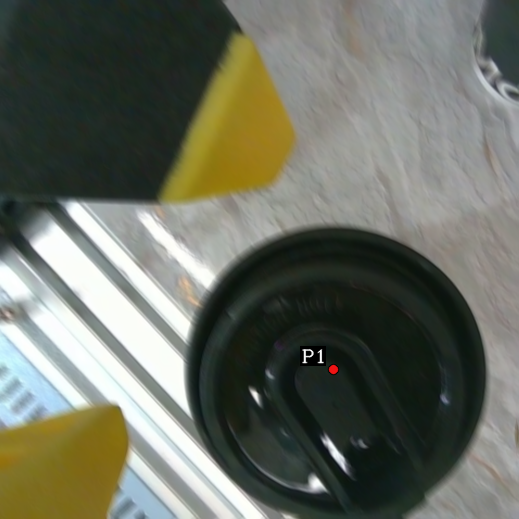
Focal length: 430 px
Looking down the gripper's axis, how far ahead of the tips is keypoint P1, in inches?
0.5 inches.
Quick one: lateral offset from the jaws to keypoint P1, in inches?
0.1 inches to the right.
